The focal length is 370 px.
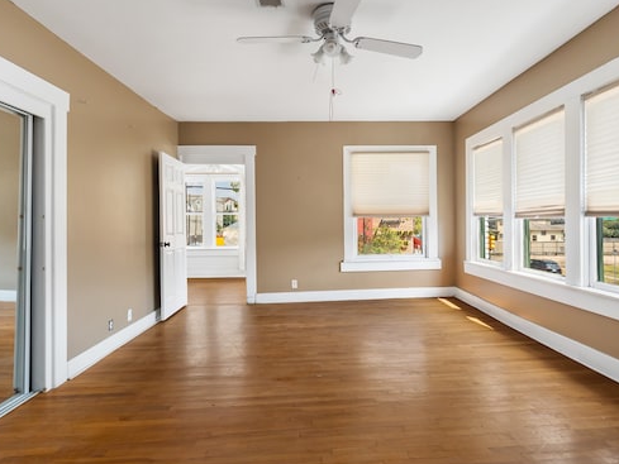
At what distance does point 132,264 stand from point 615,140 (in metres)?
4.63

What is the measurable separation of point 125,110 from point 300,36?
228 centimetres

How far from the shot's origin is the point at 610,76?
2.58 meters

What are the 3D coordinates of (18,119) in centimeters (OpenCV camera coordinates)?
(-208, -81, 272)

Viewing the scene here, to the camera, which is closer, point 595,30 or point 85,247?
point 595,30

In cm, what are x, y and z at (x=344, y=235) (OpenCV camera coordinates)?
(55, 5, 556)

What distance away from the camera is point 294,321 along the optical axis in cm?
456

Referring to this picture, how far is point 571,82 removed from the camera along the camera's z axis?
2.98 metres

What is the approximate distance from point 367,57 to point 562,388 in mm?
3121

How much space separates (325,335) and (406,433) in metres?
1.86

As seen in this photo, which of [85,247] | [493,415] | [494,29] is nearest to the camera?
[493,415]

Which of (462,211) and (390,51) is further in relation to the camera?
(462,211)

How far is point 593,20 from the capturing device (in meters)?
2.68

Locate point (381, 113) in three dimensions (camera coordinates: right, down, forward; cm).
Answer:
(103, -168, 509)

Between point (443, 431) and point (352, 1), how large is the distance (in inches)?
102

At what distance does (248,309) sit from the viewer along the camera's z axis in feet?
17.3

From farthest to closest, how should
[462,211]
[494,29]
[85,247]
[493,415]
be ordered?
[462,211] → [85,247] → [494,29] → [493,415]

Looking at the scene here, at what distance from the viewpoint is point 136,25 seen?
9.20ft

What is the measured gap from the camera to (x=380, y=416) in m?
2.34

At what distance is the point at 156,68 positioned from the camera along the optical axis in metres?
3.58

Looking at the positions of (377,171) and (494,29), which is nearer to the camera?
(494,29)

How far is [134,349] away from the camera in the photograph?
3.73 m

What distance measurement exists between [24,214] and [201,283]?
4.92 metres
